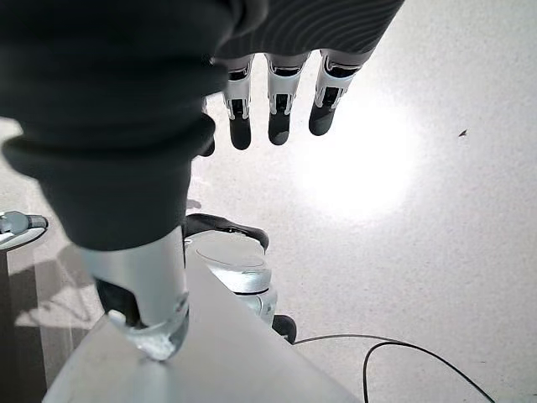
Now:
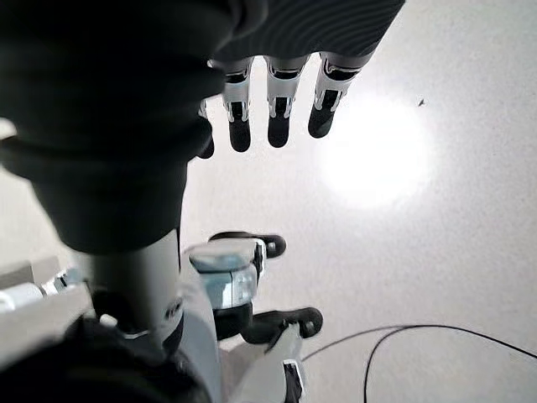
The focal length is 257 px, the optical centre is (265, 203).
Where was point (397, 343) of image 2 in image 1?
[362, 369]
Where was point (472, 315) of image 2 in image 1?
[442, 357]
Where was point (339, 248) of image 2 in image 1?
[332, 261]
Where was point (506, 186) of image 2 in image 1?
[512, 242]
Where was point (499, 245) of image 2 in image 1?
[487, 297]
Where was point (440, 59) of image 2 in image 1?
[492, 92]
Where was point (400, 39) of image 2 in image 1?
[460, 56]
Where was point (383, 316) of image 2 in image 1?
[357, 340]
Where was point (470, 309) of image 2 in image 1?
[442, 351]
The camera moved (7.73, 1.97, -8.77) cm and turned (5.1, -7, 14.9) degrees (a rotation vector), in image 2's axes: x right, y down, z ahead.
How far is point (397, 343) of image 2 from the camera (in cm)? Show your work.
Same point in image 1: (362, 369)
Lens distortion: small
With the camera's turn undone = (362, 369) rotated by (-5.1, 7, -14.9) degrees = (456, 377)
Parallax in x = 456 - 397 = 59 px
Pixels from centre = 456 - 265 = 191 px
Depth = (focal length × move right - pixels from centre × move ahead) / parallax = (257 × 7.73 - 191 × (-8.77)) / 59 = (1986.61 - (-1675.07)) / 59 = 3661.68 / 59 = 62.1 cm
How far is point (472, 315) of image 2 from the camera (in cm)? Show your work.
Same point in image 1: (442, 357)
Lens distortion: small
With the camera's turn undone = (442, 357) rotated by (-5.1, 7, -14.9) degrees = (549, 344)
Parallax in x = 549 - 472 = 77 px
Pixels from centre = 549 - 265 = 284 px
Depth = (focal length × move right - pixels from centre × move ahead) / parallax = (257 × 7.73 - 284 × (-8.77)) / 77 = (1986.61 - (-2490.68)) / 77 = 4477.29 / 77 = 58.1 cm
